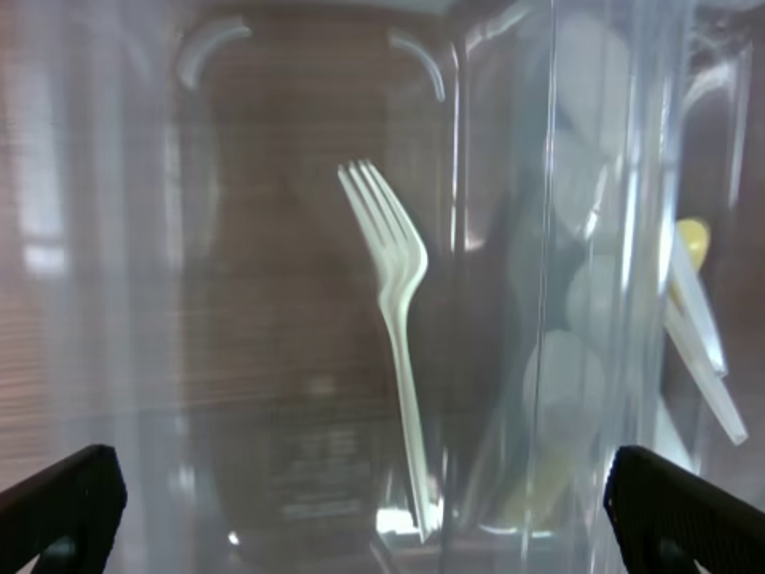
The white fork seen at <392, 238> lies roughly 0.13 meters from the fingertips.
